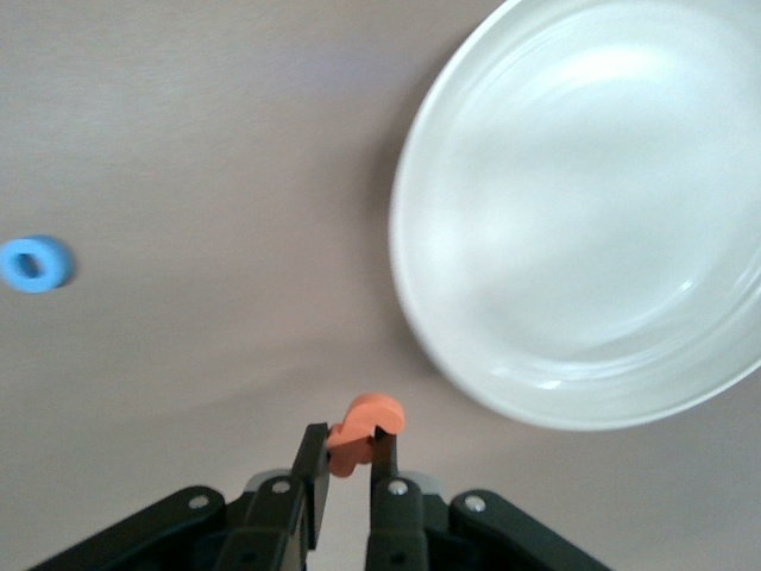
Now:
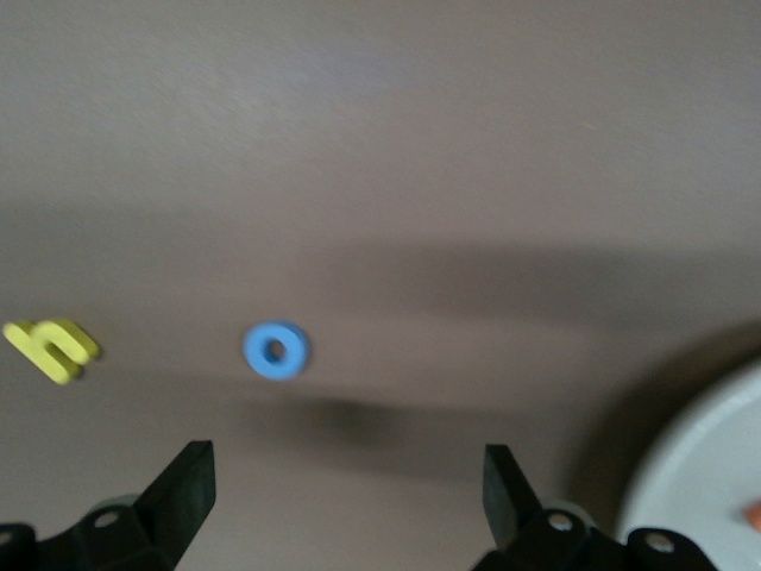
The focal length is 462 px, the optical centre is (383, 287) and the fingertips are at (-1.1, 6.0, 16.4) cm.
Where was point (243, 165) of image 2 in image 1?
out of view
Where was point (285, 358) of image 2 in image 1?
[41, 274]
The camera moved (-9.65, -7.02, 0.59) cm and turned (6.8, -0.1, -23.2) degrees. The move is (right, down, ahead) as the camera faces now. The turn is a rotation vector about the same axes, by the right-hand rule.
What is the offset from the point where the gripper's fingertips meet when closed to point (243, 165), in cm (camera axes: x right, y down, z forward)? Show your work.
Match in image 1: out of view, so can't triangulate
Depth ~ 18.5 cm
Right of the camera = (x - centre x) * depth / focal length = (243 - 383) * 18.5 / 462 = -5.6 cm
Down from the camera = (y - centre y) * depth / focal length = (165 - 287) * 18.5 / 462 = -4.9 cm
From the fingertips = (right, down, depth) - fingertips = (-5.6, -4.9, 18.5) - (-1.1, 6.0, 16.4) = (-4.5, -10.9, 2.1) cm
Would closing now pinch that exact spot? no
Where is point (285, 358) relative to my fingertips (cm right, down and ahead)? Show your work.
Match in image 1: (41, 274)
Lens distortion: small
Corrected for the turn = (41, 274) rotated by (-6.8, 0.1, 23.2) degrees = (68, 196)
Parallax in x = 68 - 285 = -217 px
Pixels from centre = 68 - 383 = -315 px
Depth = (focal length * move right - pixels from centre * move ahead) / parallax = (462 * (-9.65) - (-315) * 0.59) / (-217) = (-4458.3 - (-185.85)) / (-217) = -4272.45 / (-217) = 19.7 cm
Right of the camera = (x - centre x) * depth / focal length = (285 - 383) * 19.7 / 462 = -4.2 cm
Down from the camera = (y - centre y) * depth / focal length = (358 - 287) * 19.7 / 462 = 3.0 cm
From the fingertips = (right, down, depth) - fingertips = (-4.2, 3.0, 19.7) - (-1.1, 6.0, 16.4) = (-3.1, -3.0, 3.3) cm
Would closing now pinch that exact spot? no
